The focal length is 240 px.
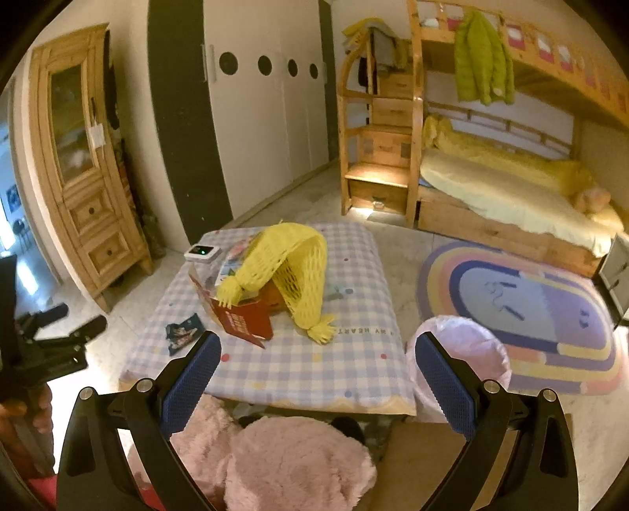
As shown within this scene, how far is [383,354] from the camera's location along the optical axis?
0.330 metres

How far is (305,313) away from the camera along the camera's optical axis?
0.319 meters

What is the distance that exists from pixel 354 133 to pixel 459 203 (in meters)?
0.812

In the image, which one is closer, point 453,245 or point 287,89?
point 453,245

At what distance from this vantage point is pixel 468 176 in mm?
1165

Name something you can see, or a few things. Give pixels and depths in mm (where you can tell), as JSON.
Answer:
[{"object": "bunk bed", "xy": [511, 188], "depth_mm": 1111}, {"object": "yellow foam net", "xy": [295, 271]}, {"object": "dark blue snack wrapper", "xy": [182, 332], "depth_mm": 359}, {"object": "pink fluffy stool", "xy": [298, 463]}, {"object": "red cardboard box", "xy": [244, 318], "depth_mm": 323}, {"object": "pink liner", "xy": [460, 353]}]

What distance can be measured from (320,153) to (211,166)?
4.749 feet

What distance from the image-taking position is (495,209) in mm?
1066

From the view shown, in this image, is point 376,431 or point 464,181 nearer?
point 376,431

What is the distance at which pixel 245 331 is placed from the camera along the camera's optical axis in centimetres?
34.2

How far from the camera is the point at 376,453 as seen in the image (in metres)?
0.505

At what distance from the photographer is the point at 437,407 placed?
373 mm

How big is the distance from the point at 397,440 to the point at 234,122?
1669 mm

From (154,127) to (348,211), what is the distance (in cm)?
133.0

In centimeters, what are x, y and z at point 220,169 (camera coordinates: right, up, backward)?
(-59.3, 60.1, -130.8)

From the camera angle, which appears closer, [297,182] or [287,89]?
[287,89]

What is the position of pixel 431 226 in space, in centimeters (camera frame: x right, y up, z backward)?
(69.1, 25.3, -134.9)

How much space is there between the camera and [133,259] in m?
1.070
